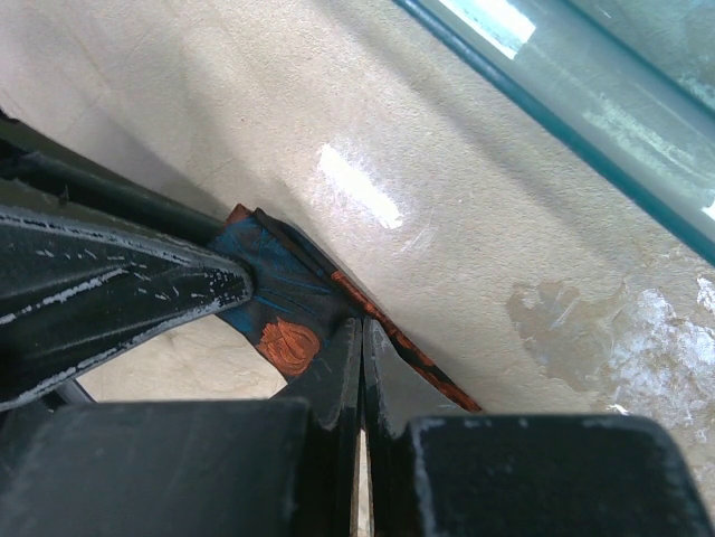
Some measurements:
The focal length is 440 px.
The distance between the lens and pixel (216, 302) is 13.7 centimetres.
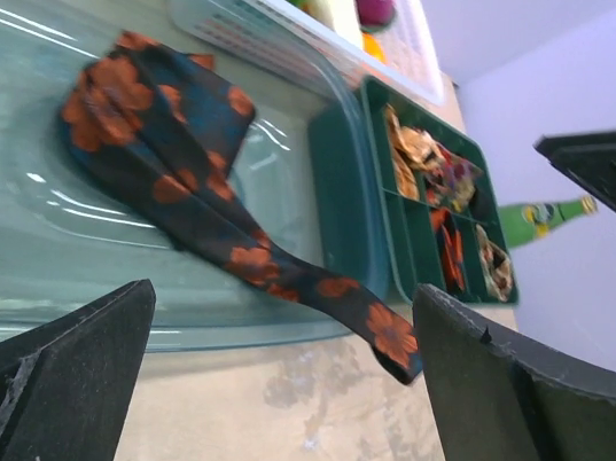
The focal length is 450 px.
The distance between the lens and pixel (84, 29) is 31.8 centimetres.
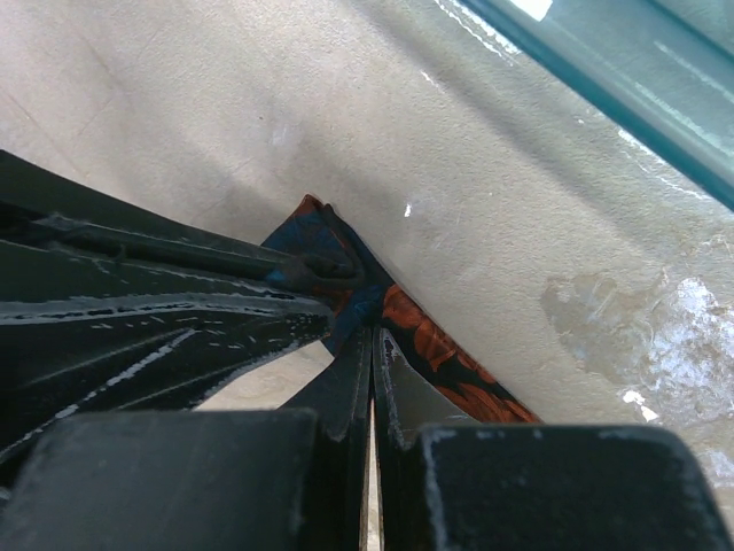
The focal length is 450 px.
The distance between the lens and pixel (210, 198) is 17.3 centimetres.
